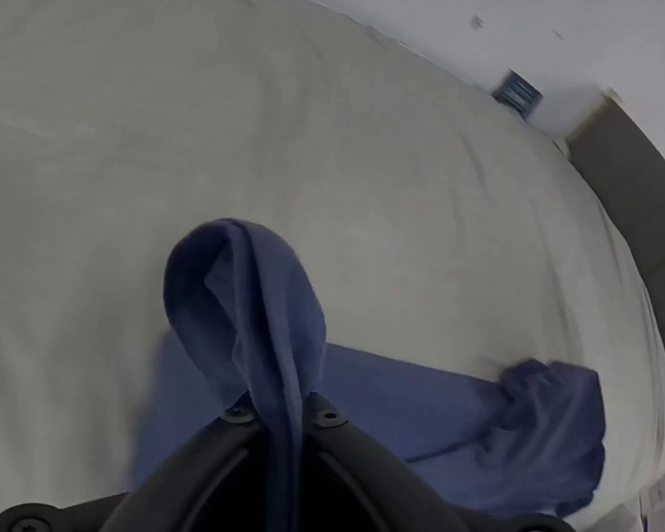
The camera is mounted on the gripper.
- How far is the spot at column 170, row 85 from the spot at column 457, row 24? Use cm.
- I get 97.1 centimeters.
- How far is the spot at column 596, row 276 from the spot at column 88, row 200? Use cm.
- I get 88.0 centimeters.
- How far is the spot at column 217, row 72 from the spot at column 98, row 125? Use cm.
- I get 18.0 centimeters.
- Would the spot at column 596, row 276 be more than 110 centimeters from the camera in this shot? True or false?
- False
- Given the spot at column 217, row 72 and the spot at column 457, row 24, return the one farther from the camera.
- The spot at column 457, row 24 is farther.
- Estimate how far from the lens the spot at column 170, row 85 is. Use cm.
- Somewhere near 33.0 centimeters.
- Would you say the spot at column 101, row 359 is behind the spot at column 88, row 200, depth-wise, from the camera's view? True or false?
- False
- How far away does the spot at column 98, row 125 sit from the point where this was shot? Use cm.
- 26.2 centimeters, roughly.
